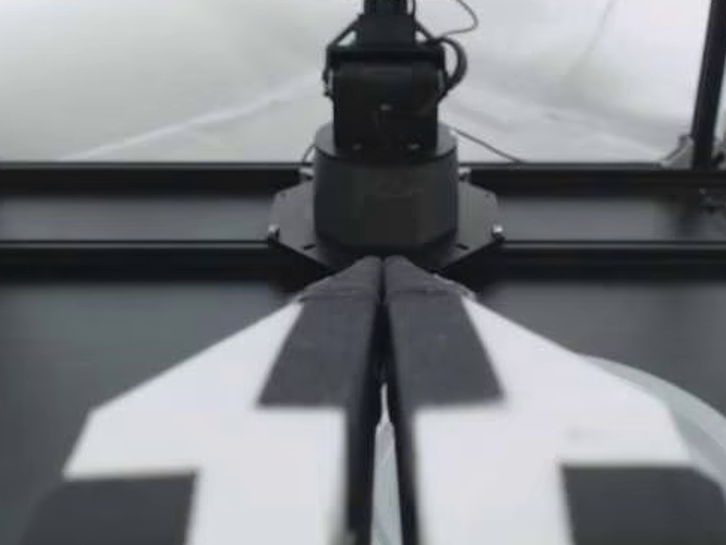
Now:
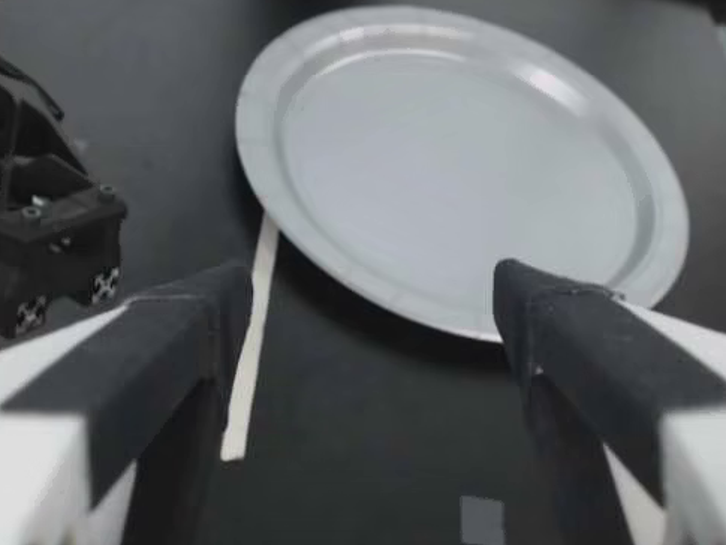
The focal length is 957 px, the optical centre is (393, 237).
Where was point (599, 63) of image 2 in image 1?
[660, 359]
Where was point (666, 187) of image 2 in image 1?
out of view
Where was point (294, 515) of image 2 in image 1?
out of view
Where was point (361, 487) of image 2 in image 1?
out of view
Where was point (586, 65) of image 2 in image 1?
[648, 363]
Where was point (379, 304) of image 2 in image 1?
out of view
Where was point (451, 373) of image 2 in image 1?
out of view
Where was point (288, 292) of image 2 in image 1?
out of view
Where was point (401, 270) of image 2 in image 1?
out of view
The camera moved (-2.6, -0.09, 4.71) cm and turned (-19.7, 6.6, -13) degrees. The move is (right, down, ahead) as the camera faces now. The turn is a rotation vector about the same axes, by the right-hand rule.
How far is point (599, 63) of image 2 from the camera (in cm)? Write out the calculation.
Same point in image 1: (660, 359)
Lens distortion: small
Without the rotation = (660, 359) rotated by (19.7, -6.6, 13) degrees = (549, 74)
Shift in x = 549 - 599 = -50 px
Pixels from centre = 549 - 393 = 156 px
Depth = (focal length · move right - pixels from centre · move ahead) / shift = (957 · (-2.6) - 156 · 4.71) / (-50) = (-2488.2 - 734.76) / (-50) = -3222.96 / (-50) = 64.5 cm
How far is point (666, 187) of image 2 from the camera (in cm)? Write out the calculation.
Same point in image 1: out of view, so can't triangulate
Estimated depth ≈ 56.0 cm
